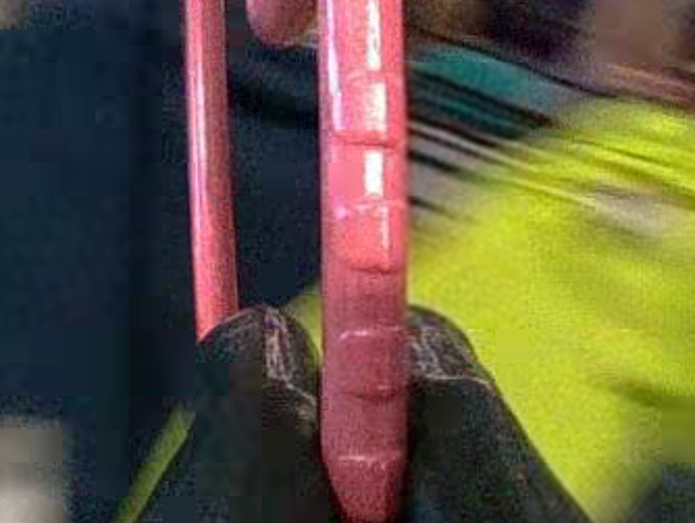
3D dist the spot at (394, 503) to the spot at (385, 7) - 39 mm.
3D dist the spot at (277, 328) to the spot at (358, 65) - 27 mm.
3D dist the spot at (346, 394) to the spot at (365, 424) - 3 mm.
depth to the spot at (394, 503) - 65 mm.
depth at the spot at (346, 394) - 65 mm.
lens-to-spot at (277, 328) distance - 81 mm.
